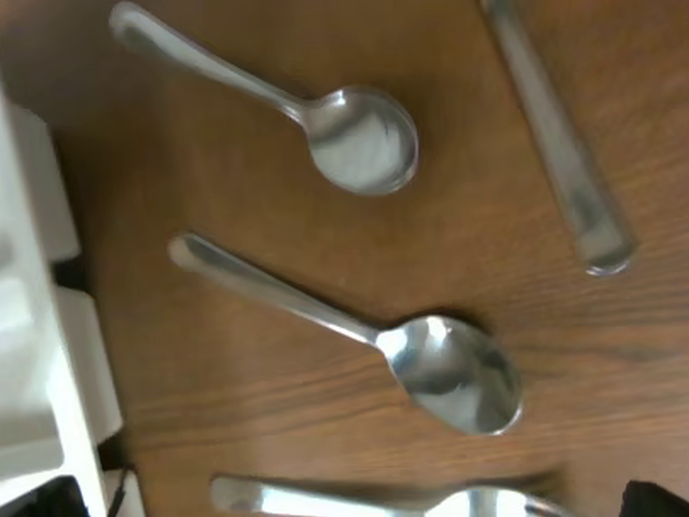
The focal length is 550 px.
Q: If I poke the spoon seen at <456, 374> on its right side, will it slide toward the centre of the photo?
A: yes
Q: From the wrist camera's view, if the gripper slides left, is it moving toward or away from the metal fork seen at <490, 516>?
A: away from
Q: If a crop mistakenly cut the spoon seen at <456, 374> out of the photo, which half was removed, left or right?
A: right
